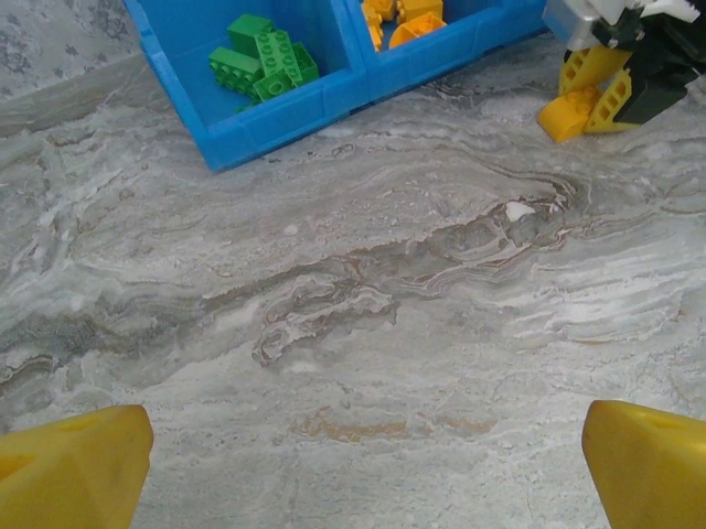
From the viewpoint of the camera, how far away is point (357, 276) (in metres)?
0.323

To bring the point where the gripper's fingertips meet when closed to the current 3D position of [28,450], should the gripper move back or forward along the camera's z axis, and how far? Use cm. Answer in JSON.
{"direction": "back", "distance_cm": 2.2}

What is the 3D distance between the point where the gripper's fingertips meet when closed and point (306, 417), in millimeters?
194

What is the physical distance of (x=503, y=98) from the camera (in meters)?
0.405

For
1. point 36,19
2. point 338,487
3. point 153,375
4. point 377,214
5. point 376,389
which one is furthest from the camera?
point 36,19

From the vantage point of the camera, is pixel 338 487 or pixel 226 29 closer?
pixel 338 487

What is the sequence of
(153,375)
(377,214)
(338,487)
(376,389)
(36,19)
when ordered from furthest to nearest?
1. (36,19)
2. (377,214)
3. (153,375)
4. (376,389)
5. (338,487)

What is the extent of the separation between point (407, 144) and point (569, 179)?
0.138 meters

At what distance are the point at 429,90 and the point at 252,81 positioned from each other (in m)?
0.172

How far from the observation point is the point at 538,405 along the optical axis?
26.2 cm

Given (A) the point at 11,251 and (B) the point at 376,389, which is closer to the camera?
(B) the point at 376,389

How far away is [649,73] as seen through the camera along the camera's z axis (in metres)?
0.296

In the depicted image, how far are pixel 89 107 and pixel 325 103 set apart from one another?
289mm

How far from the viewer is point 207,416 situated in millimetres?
281

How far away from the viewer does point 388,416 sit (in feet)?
0.882

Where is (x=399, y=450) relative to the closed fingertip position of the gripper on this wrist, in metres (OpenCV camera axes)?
(0.023, 0.076, 0.165)

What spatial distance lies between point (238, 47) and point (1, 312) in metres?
0.338

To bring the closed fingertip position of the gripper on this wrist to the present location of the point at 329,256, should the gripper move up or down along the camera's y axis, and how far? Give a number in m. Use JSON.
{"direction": "up", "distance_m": 0.042}

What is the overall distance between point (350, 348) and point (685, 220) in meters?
0.264

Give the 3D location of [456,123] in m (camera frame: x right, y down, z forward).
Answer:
(0.089, -0.129, 0.394)

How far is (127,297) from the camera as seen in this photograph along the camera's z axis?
1.101 feet

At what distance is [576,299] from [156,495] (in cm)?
29.7

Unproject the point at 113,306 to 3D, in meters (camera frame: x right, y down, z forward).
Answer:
(-0.190, 0.032, 0.332)

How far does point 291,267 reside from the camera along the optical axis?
33.3 centimetres

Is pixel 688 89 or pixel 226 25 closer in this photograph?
pixel 688 89

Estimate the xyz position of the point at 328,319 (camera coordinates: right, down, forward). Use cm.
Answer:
(-2.1, 3.8, 30.7)

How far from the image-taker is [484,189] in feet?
1.156
